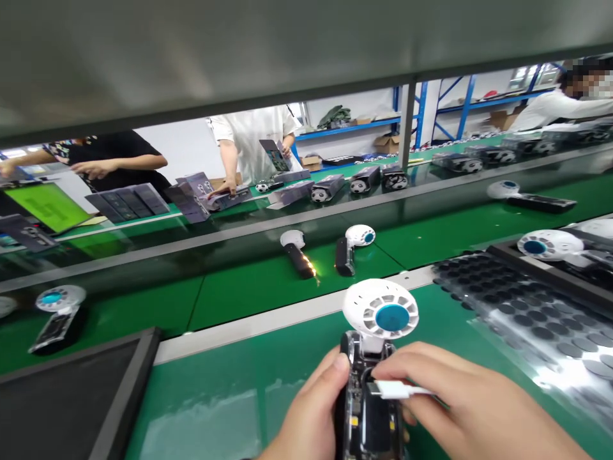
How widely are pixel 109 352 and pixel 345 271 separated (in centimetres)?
40.2

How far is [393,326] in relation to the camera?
0.530 feet

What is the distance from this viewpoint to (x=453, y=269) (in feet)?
1.116

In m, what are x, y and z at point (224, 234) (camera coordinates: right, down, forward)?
(-0.384, 0.028, 0.940)

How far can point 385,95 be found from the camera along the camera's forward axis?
278.7 centimetres

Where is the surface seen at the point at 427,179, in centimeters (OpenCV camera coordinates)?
(230.6, -128.1, 387.4)

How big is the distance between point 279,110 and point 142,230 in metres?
1.098

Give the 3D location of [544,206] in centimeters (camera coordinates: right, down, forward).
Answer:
(59.1, -7.6, 50.4)

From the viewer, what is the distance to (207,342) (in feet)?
0.956

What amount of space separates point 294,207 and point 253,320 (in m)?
0.665

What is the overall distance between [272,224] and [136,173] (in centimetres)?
95.6

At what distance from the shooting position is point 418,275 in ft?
1.163

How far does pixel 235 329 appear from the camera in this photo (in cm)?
30.9

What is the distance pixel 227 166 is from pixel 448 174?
1.066m

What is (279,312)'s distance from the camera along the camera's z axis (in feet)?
1.080

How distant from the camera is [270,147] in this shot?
3.124 feet

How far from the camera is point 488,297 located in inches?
11.12

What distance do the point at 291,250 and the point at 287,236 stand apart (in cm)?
5.8
